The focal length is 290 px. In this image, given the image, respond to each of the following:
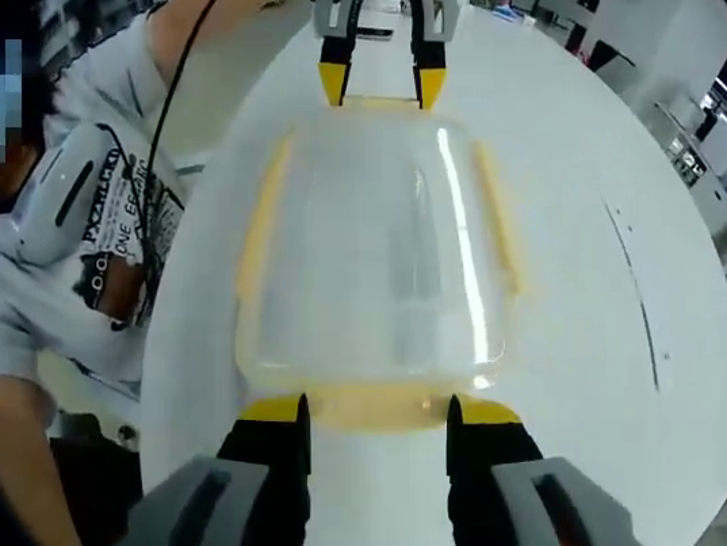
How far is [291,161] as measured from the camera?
0.24m

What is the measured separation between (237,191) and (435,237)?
0.21m

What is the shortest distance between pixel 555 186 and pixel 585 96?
0.57 m

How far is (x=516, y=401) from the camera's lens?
7.66 inches

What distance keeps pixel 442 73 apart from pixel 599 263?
0.28 meters

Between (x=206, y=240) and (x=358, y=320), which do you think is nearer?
(x=358, y=320)

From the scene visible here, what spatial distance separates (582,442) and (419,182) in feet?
0.95

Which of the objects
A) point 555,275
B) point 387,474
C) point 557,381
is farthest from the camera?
point 555,275

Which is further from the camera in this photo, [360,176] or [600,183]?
[600,183]

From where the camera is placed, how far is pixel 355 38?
15.1cm

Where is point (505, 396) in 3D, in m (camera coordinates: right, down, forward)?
(0.115, 0.101, 0.197)

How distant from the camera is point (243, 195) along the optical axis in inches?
10.97

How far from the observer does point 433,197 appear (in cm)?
22.8

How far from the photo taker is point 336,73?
0.563 ft

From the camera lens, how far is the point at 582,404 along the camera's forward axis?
188mm

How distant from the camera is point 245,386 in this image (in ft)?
0.65

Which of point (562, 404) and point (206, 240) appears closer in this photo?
point (562, 404)

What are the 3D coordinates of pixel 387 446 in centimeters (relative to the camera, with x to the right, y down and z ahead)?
(1.6, 12.7, 18.1)

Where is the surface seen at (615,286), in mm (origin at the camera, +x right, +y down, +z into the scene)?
(301, 17, 244)

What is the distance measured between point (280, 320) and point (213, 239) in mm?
131

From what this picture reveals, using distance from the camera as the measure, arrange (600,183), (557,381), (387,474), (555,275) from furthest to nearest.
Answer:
1. (600,183)
2. (555,275)
3. (557,381)
4. (387,474)

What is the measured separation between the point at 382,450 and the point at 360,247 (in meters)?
0.15

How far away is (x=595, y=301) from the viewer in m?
0.23
